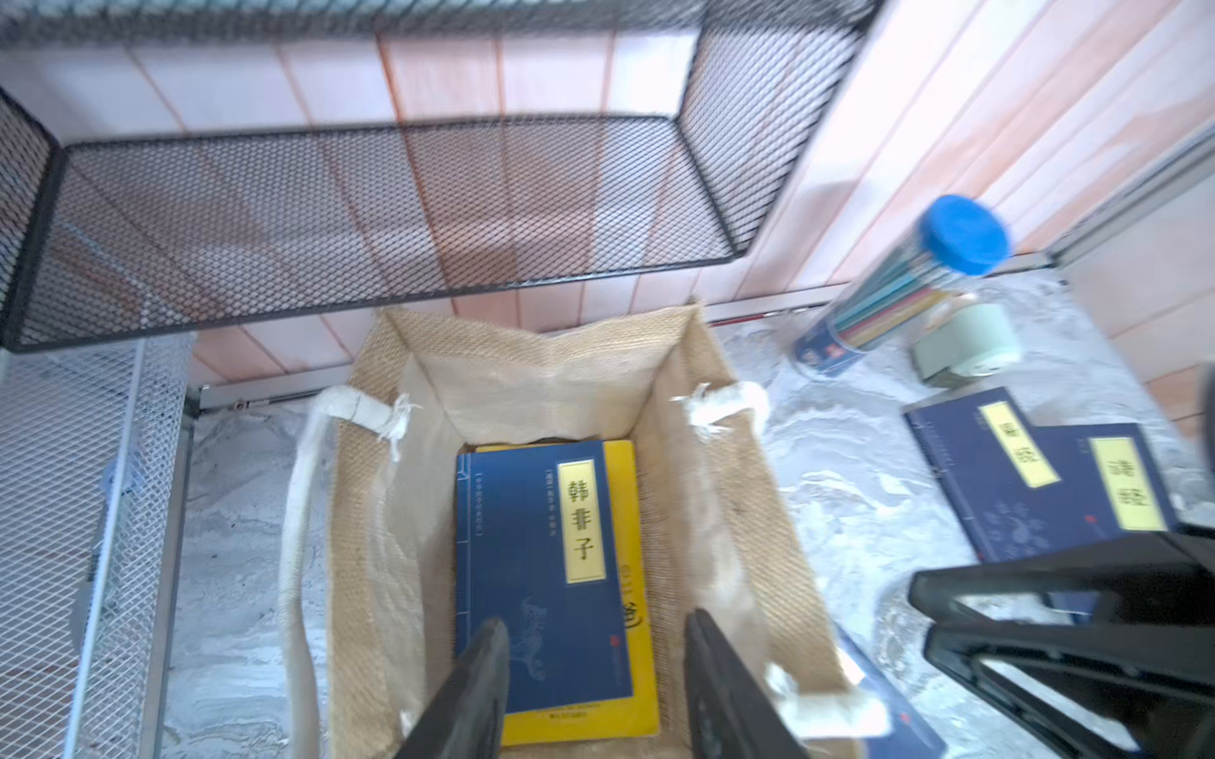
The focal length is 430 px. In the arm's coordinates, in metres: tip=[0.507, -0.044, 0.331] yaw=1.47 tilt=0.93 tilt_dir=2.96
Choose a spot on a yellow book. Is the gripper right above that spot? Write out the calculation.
Yellow book: pixel (626, 718)
Where the gripper would land: (562, 618)
Error right in the picture ≈ 0.048 m
Error up in the picture ≈ -0.060 m
Picture right, in the arm's axes = (cos(yaw), sin(yaw)) = (cos(1.47), sin(1.47)) = (0.101, 0.995)
Picture up, in the arm's axes = (-sin(yaw), cos(yaw)) = (-0.995, 0.101)
Move = error right * picture right + error up * picture up = 0.048 * (0.101, 0.995) + (-0.060) * (-0.995, 0.101) = (0.065, 0.042) m
Goal = tip + move = (0.507, -0.044) + (0.065, 0.042) = (0.572, -0.002) m
Distance to move = sqrt(0.065^2 + 0.042^2) = 0.077 m
Lined up (within 0.02 m)? 0.077 >= 0.02, so no
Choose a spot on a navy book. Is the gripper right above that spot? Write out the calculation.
Navy book: pixel (533, 501)
Where the gripper would land: (562, 618)
Error right in the picture ≈ -0.028 m
Error up in the picture ≈ 0.084 m
Picture right, in the arm's axes = (cos(yaw), sin(yaw)) = (cos(1.47), sin(1.47)) = (0.101, 0.995)
Picture up, in the arm's axes = (-sin(yaw), cos(yaw)) = (-0.995, 0.101)
Move = error right * picture right + error up * picture up = -0.028 * (0.101, 0.995) + 0.084 * (-0.995, 0.101) = (-0.086, -0.019) m
Goal = tip + move = (0.507, -0.044) + (-0.086, -0.019) = (0.421, -0.063) m
Distance to move = sqrt((-0.086)^2 + (-0.019)^2) = 0.088 m
Lined up (within 0.02 m)? 0.088 >= 0.02, so no
